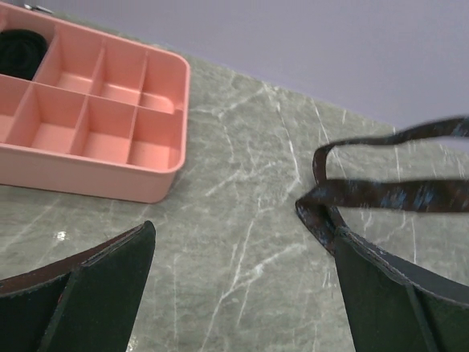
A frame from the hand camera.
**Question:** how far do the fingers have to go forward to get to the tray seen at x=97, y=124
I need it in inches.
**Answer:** 10.5

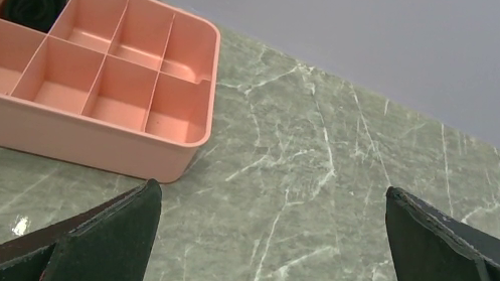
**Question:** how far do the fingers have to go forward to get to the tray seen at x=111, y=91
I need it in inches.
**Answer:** 10.6

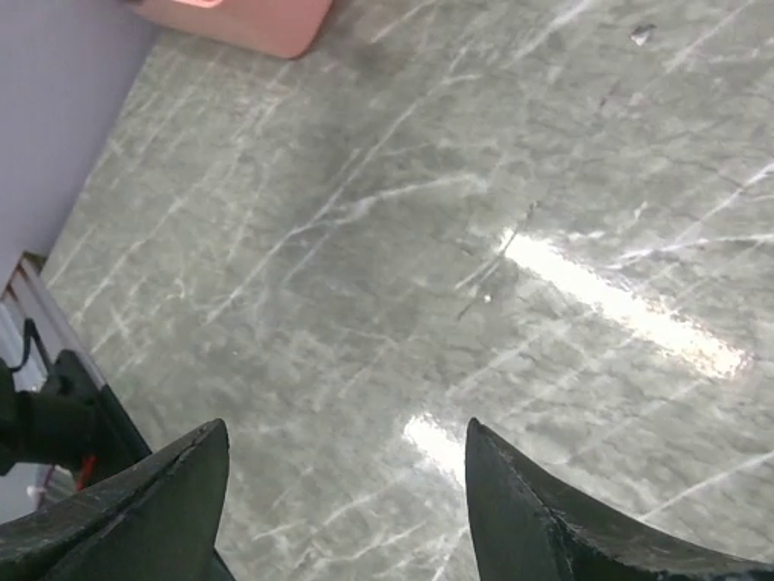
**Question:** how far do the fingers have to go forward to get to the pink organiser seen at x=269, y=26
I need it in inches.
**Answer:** 15.6

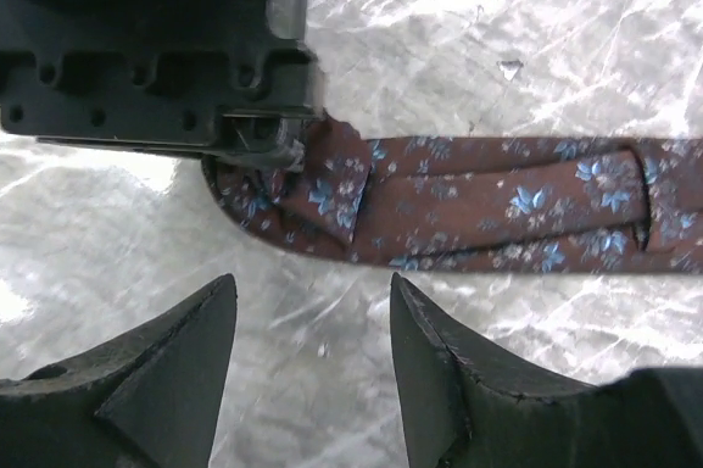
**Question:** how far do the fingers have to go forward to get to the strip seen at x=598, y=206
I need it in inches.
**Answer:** 2.2

